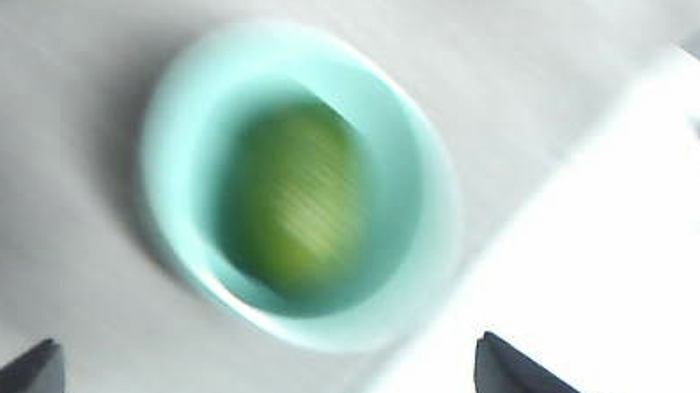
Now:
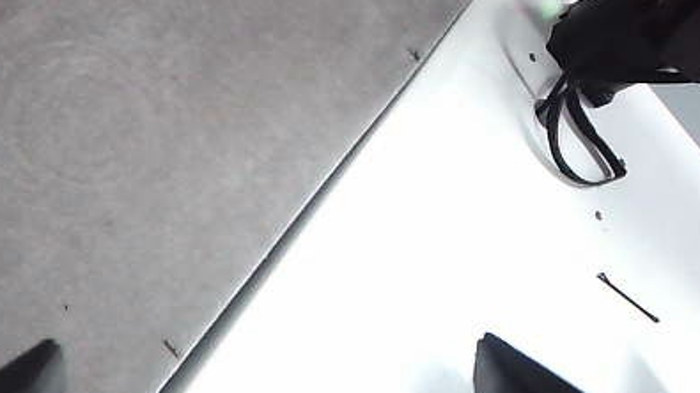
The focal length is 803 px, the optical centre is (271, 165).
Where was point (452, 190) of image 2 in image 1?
[601, 308]
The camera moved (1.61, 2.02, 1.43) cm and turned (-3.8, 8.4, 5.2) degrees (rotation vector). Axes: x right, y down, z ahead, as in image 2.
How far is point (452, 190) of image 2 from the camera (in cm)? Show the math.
In image 1: (601, 308)
Lens distortion: small
Corrected for the turn = (601, 308) rotated by (3.8, -8.4, -5.2) degrees = (477, 225)
Parallax in y = 225 - 190 = 35 px
Pixels from centre = 225 - 165 = 60 px
Depth = (focal length * move down - pixels from centre * move ahead) / parallax = (803 * 2.02 - 60 * 1.43) / 35 = (1622.06 - 85.8) / 35 = 1536.26 / 35 = 43.9 cm
